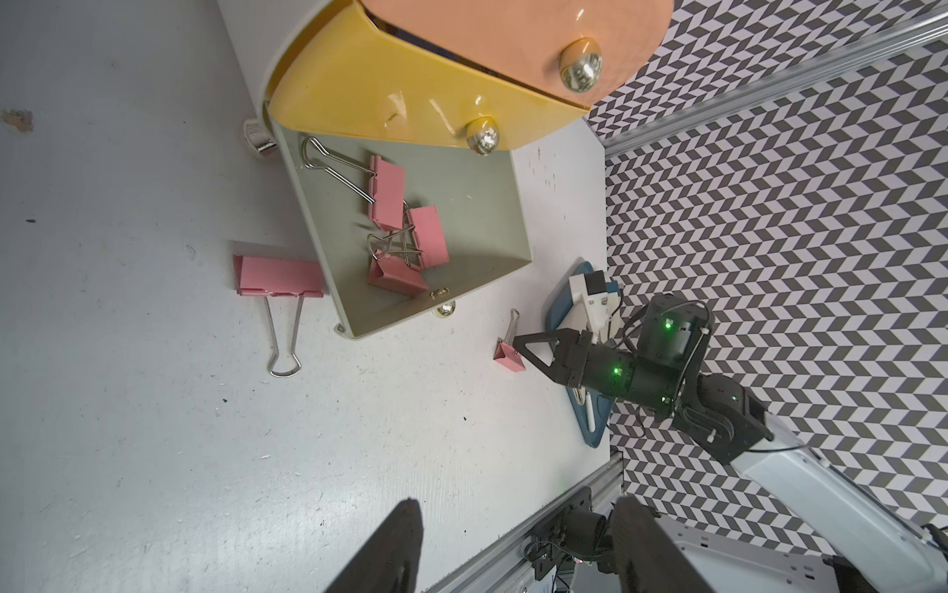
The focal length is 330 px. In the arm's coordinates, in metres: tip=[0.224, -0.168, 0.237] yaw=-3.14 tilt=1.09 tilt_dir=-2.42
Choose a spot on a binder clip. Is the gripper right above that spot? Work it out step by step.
Binder clip: at (268, 276)
Going straight down, the gripper lands at: (501, 505)
Error right in the picture ≈ 0.006 m (measured parallel to the ground, though from here the point appears left of the landing spot)
Error up in the picture ≈ 0.097 m
Picture right, in the arm's axes = (cos(yaw), sin(yaw)) = (cos(-3.14), sin(-3.14)) = (-1.000, -0.002)
Picture up, in the arm's axes = (-sin(yaw), cos(yaw)) = (0.002, -1.000)
Move = error right * picture right + error up * picture up = 0.006 * (-1.000, -0.002) + 0.097 * (0.002, -1.000) = (-0.006, -0.097) m
Target = tip + move = (0.224, -0.168) + (-0.006, -0.097) = (0.218, -0.265) m
Distance to move = sqrt((-0.006)^2 + (-0.097)^2) = 0.097 m
Lined up (within 0.02 m)? 0.097 >= 0.02, so no
